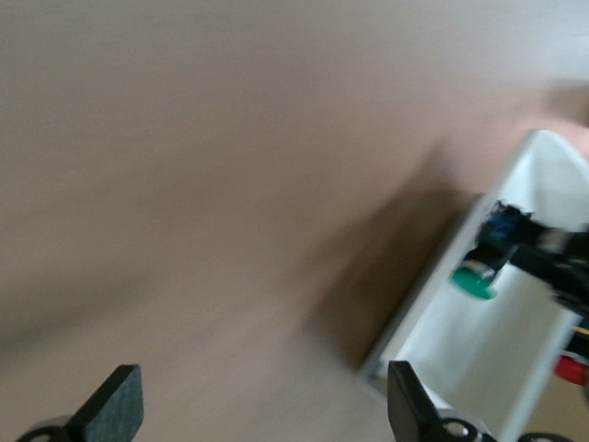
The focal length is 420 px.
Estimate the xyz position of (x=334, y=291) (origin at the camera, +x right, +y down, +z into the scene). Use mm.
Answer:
(38, 66, 391)

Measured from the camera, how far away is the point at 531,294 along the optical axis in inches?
18.05

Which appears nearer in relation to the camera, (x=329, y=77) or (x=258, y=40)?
(x=258, y=40)

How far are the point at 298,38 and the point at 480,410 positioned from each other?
38.5 centimetres

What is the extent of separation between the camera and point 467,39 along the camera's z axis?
402mm

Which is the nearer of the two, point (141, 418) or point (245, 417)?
point (141, 418)

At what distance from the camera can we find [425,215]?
0.46 meters

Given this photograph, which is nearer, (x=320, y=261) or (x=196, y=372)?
(x=196, y=372)

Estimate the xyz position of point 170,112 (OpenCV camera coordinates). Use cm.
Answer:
(-6.8, -6.0, 22.7)

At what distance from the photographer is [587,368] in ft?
1.29

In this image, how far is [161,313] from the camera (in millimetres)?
267

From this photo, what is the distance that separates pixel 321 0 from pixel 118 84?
146 mm

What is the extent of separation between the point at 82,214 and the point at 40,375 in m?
0.09

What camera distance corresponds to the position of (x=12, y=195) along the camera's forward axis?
189 mm

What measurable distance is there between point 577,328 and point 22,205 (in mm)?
474

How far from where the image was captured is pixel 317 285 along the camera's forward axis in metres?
0.37

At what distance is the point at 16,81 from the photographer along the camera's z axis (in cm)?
17.6

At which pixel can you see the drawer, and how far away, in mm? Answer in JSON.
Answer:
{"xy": [484, 351], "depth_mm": 446}
